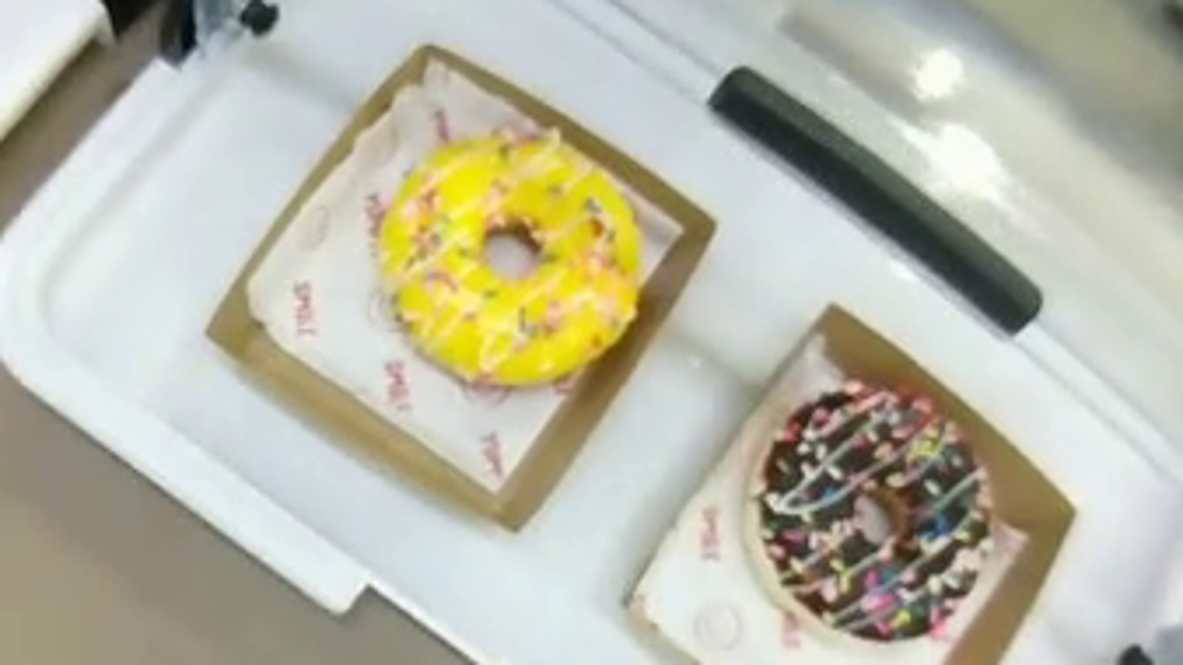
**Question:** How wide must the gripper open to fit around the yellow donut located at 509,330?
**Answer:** 9.1 centimetres

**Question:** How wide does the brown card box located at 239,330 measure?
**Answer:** 13.4 centimetres

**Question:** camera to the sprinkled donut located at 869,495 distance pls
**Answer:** 44.5 centimetres

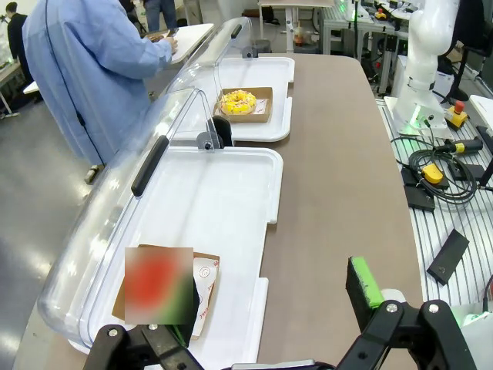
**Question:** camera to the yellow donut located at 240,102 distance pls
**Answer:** 70.7 centimetres

